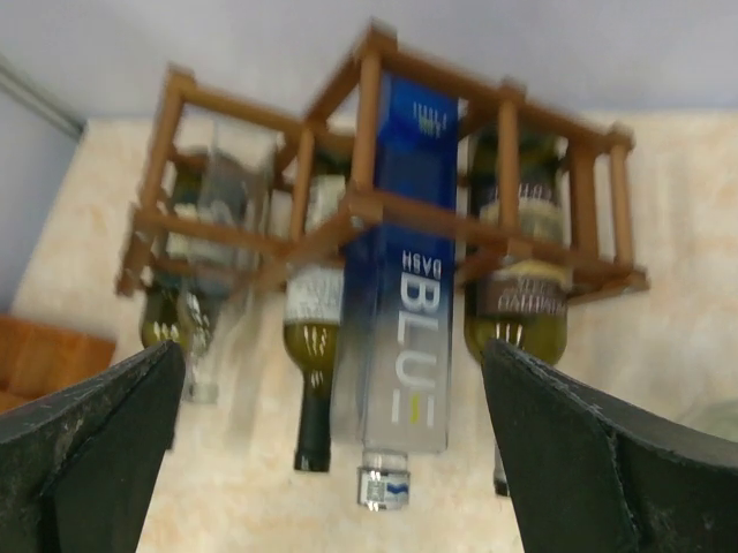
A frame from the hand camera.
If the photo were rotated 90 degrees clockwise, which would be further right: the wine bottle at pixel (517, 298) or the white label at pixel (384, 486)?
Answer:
The wine bottle
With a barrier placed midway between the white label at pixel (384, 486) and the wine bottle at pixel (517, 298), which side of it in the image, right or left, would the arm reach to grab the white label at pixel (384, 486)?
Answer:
Left
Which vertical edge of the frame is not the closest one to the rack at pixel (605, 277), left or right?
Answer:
Left
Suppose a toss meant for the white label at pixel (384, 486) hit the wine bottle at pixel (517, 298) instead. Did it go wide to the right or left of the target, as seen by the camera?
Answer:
Right
